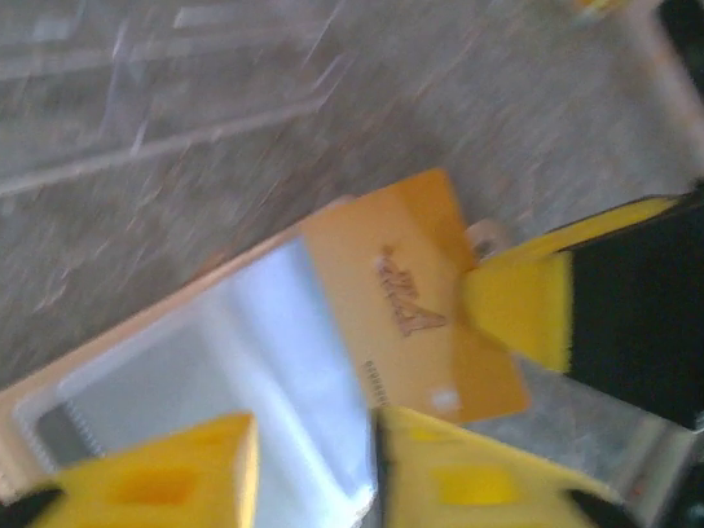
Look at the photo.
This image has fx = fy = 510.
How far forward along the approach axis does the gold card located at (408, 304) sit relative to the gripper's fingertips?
Approximately 8.0 centimetres.
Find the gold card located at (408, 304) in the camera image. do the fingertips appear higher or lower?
In the camera image, the fingertips appear lower than the gold card located at (408, 304).
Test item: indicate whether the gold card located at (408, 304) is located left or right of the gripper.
For the gold card located at (408, 304), it's right.
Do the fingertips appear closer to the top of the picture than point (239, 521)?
Yes.
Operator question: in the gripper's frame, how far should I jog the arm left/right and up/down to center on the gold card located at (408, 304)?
Move 3.2 centimetres to the right and 2.2 centimetres down.
